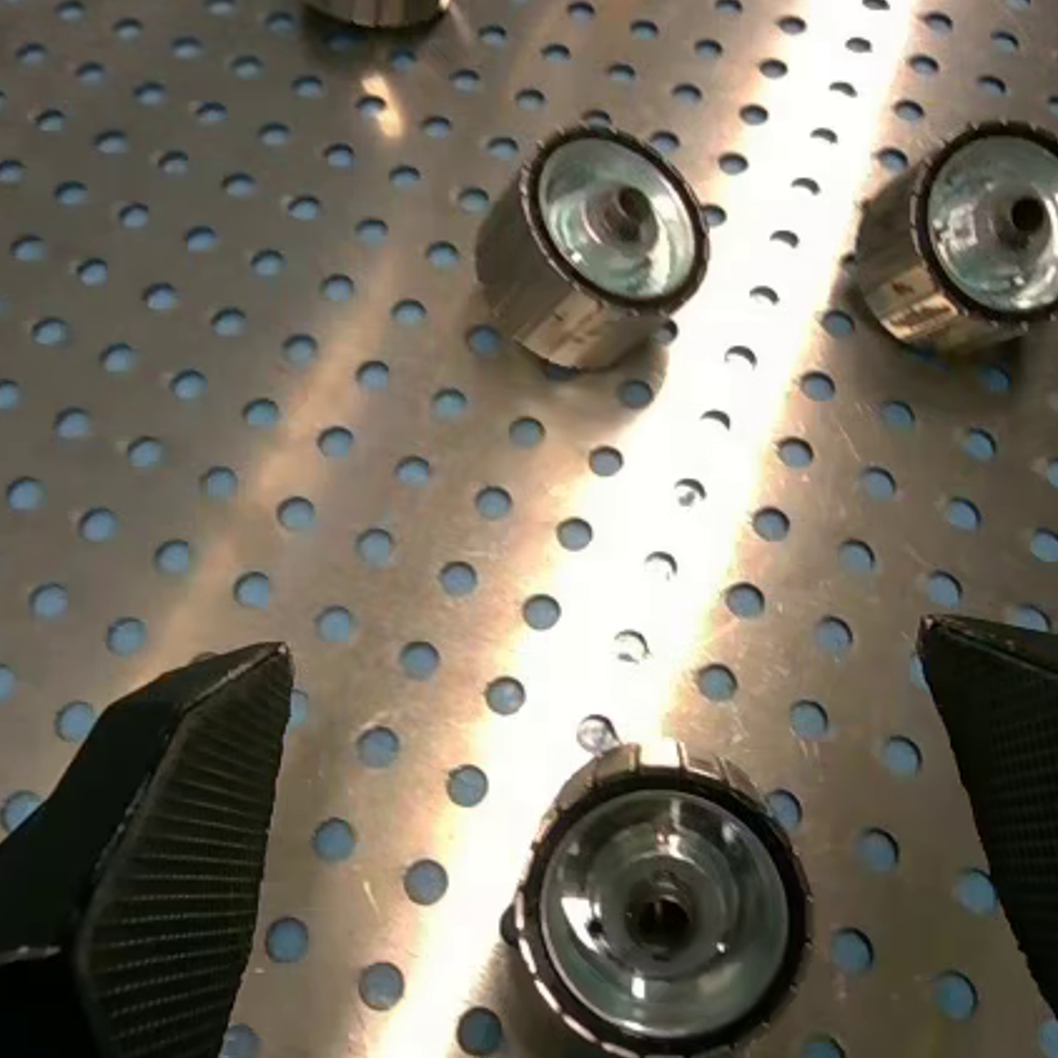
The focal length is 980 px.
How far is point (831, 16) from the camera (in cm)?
22.8
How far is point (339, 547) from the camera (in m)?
0.172
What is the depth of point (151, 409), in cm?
18.2
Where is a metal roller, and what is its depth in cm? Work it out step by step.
Pixel: (595, 239)
Opposite edges: (505, 330), (668, 167)
Size in pixels = sqrt((668 - 505)^2 + (330 - 167)^2) = 231 px
Physical size ≈ 4.2 cm
Depth = focal length * physical size / size in pixels = 980 * 4.2 / 231 = 17.8 cm
